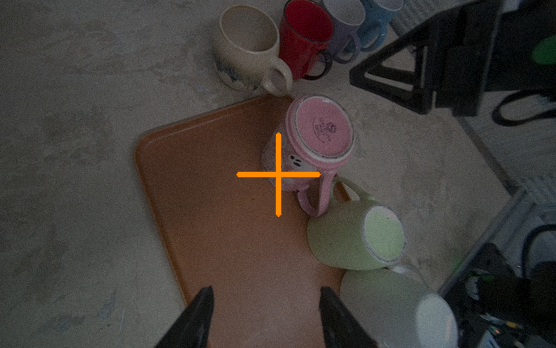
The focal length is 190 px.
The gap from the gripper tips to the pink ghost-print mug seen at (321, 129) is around 6.4 inches.
